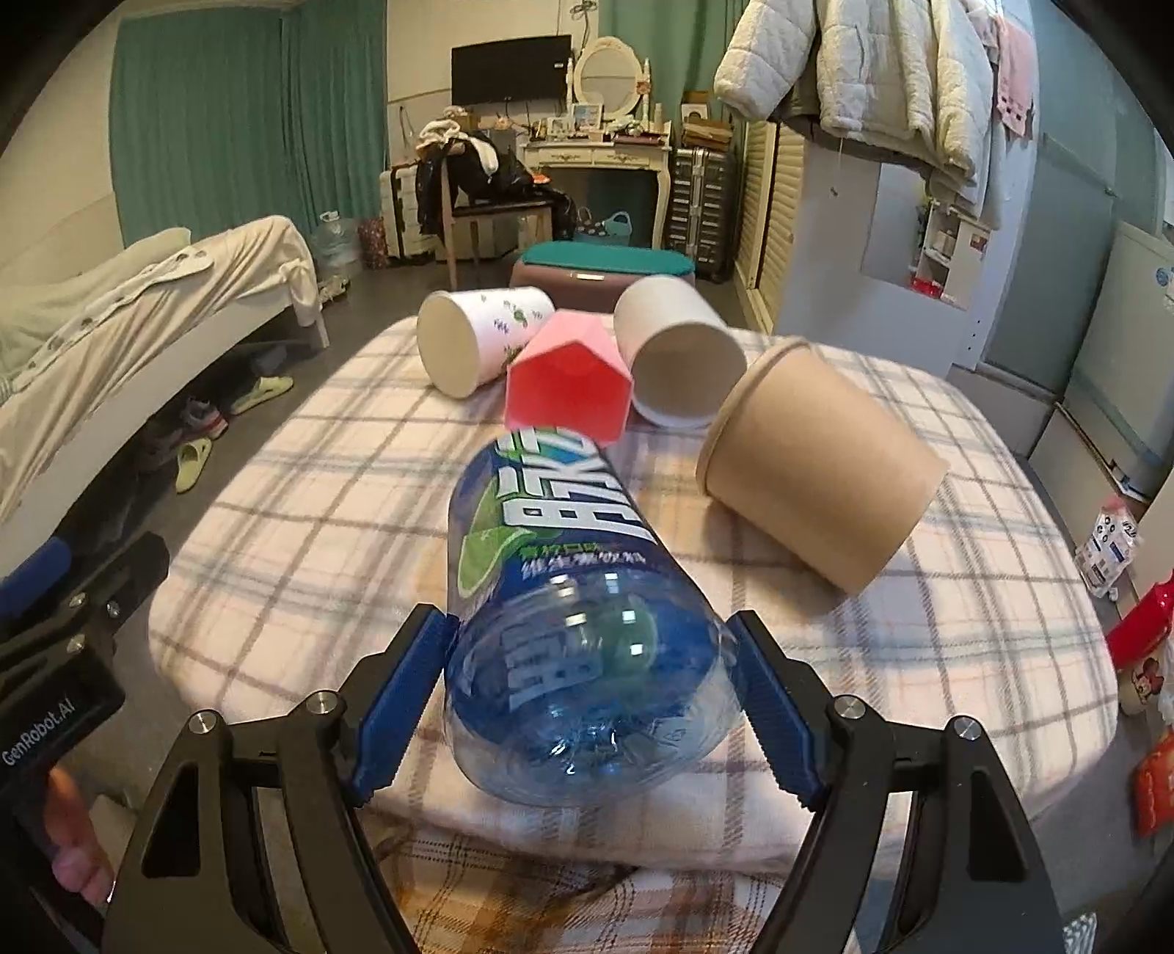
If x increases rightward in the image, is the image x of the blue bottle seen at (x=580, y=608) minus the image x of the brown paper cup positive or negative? Negative.
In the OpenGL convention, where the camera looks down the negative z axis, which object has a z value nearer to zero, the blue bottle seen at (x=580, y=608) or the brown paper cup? The blue bottle.
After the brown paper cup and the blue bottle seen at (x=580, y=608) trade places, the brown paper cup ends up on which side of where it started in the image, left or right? Left.
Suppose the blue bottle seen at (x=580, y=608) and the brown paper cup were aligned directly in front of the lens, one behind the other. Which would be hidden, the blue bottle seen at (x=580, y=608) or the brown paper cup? The brown paper cup.
